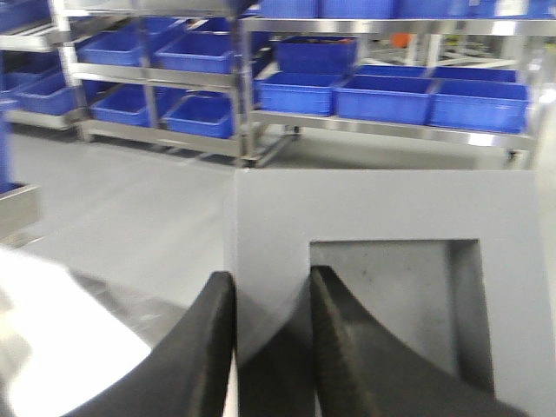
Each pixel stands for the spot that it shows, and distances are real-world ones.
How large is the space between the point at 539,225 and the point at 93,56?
3178 mm

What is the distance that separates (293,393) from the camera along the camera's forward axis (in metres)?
0.114

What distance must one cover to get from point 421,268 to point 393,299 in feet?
0.040

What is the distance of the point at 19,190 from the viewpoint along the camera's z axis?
76.9cm

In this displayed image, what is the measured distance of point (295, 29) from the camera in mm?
2169

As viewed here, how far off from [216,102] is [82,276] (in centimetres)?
255.1

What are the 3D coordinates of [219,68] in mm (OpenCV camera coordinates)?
(-288, -715, 2519)

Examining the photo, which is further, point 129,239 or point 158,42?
point 158,42

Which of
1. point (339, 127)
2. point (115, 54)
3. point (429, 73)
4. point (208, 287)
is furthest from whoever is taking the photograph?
point (115, 54)

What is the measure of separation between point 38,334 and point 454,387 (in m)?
0.469

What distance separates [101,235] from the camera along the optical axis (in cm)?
213.2

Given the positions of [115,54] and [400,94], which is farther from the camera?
[115,54]

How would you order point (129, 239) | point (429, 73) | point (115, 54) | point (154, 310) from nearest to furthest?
point (154, 310)
point (129, 239)
point (429, 73)
point (115, 54)

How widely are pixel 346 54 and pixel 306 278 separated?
102.46 inches

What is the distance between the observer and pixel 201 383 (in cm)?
7.2

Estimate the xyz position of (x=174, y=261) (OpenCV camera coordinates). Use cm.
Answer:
(-41.9, 31.9, 190.7)

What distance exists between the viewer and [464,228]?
0.119 meters

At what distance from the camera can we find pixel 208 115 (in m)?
3.046

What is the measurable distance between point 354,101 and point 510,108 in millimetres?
726

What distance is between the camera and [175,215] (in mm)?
2262

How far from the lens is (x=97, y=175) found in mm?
2748

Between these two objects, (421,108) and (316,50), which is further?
(316,50)

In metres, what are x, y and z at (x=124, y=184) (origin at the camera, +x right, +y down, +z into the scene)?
(-0.874, -0.034, 2.617)
